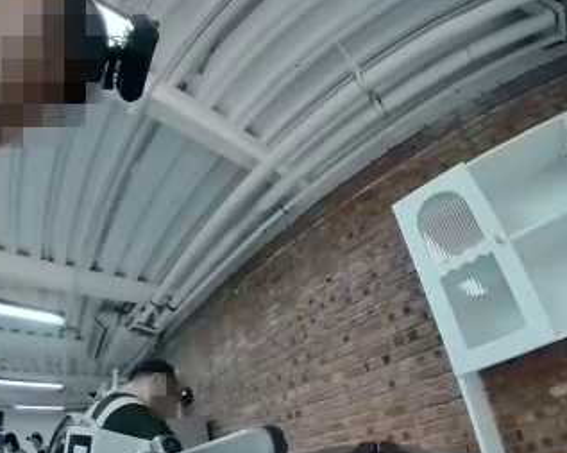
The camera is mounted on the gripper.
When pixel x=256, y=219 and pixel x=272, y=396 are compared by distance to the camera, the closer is pixel x=272, y=396.
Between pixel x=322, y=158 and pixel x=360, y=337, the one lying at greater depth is pixel x=322, y=158.
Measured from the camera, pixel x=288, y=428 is 4.3 feet away.
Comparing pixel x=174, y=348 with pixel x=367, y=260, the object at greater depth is pixel x=174, y=348.
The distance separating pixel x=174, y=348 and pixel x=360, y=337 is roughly 8.1 feet.
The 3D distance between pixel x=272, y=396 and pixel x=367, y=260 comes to 3.4 feet.
